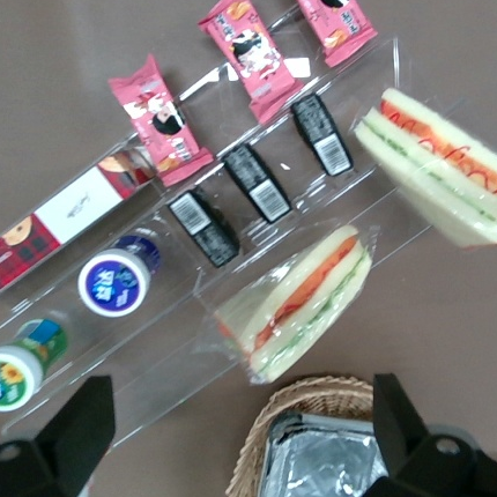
Operator: Check: the wicker basket at column 294, row 405 lies to the left of the end effector? Return a boolean.
Robot: false
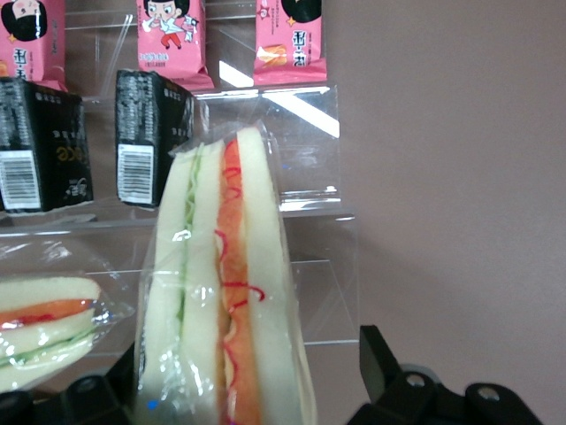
Operator: Check: the sandwich at column 220, row 291 lies to the left of the end effector? Return a boolean.
Robot: true
